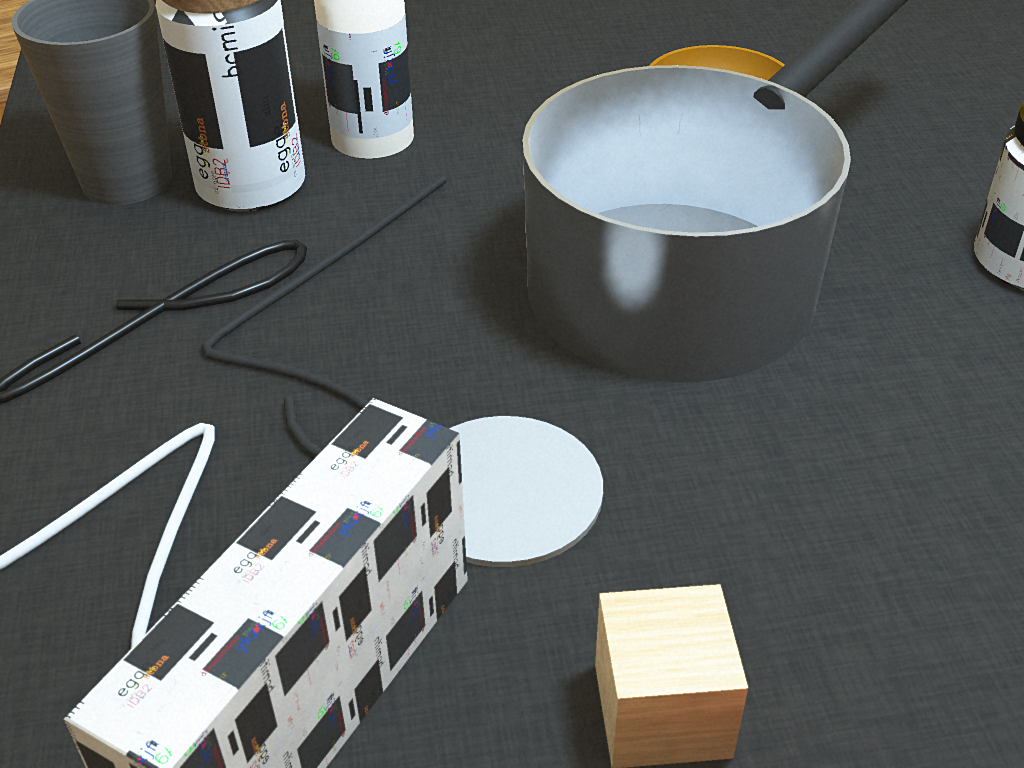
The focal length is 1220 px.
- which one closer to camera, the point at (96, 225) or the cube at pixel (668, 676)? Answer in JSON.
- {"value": "cube at pixel (668, 676)"}
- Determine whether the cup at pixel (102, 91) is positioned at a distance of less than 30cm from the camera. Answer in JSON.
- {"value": false}
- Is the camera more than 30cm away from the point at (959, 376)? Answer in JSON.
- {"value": true}
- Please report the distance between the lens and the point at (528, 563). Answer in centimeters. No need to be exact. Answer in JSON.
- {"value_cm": 55}
